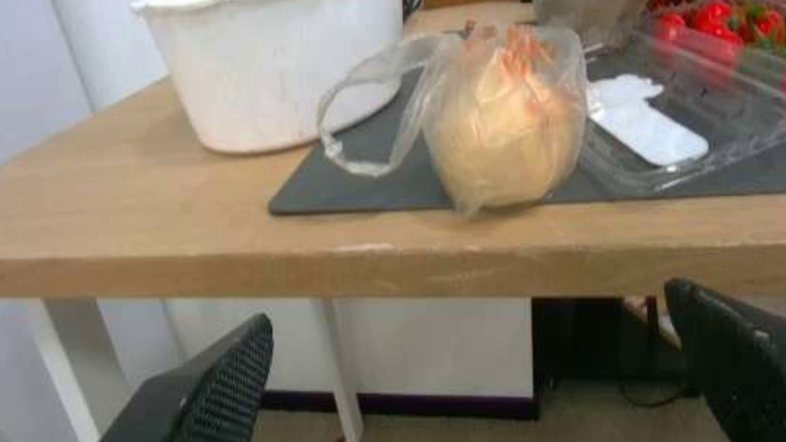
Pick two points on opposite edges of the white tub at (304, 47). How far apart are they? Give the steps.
True span ≈ 18.4 cm
Endpoints: (172, 81), (400, 24)
Span in pixels = √((400 - 172)² + (81 - 24)²) = 235 px
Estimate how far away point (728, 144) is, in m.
0.244
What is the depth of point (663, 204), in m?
0.234
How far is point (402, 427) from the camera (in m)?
1.112
